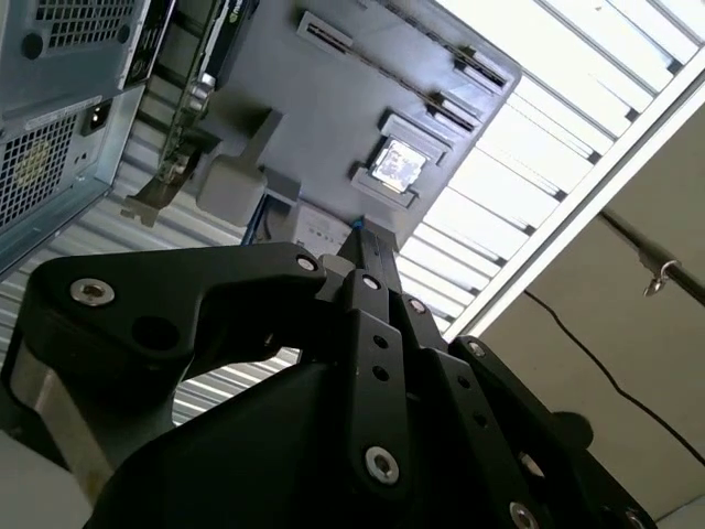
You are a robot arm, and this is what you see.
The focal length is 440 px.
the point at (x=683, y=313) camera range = 1.44 metres
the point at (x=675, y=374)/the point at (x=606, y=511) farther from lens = the point at (x=675, y=374)
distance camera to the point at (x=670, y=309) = 1.43 metres
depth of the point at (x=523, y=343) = 1.51 metres
